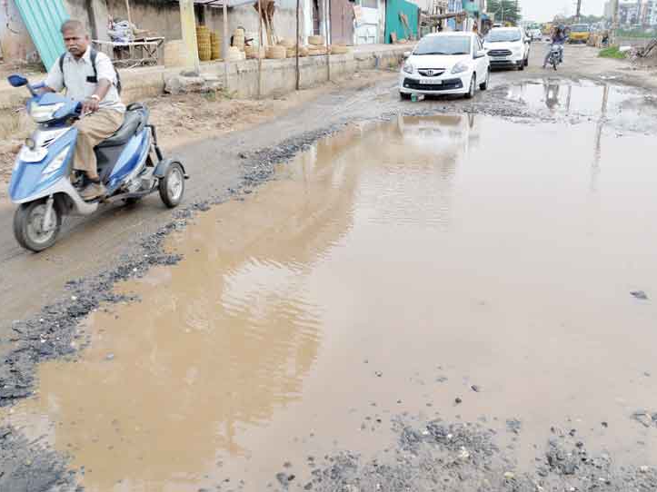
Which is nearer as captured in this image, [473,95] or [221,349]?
[221,349]

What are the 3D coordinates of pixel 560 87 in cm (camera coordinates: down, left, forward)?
(-458, -669, 1678)

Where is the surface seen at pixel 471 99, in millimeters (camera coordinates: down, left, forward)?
(-3559, -3460, 14091)

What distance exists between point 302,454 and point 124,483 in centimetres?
76

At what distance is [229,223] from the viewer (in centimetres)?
549

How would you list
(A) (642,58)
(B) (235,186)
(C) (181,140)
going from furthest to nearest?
(A) (642,58) > (C) (181,140) > (B) (235,186)

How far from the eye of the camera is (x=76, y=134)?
479 cm

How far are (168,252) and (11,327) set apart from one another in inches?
56.7

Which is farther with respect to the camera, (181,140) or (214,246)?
(181,140)

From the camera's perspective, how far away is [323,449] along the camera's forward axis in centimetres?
262

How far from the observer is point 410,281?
428 cm

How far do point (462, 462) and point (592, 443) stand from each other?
642 millimetres

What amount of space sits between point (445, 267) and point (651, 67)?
24.0 meters

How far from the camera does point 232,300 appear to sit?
4028 mm

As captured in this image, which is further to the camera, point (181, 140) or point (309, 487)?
point (181, 140)

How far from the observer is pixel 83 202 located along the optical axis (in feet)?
16.1

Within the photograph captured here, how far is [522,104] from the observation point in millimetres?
13270

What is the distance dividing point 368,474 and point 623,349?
1.87 m

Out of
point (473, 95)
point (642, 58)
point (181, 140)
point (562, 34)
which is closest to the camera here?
point (181, 140)

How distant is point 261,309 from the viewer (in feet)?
12.8

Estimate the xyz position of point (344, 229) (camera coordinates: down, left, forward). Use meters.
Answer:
(-0.16, -0.15, 5.41)

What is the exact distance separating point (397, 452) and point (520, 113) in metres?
10.7

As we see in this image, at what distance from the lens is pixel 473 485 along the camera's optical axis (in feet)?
7.96
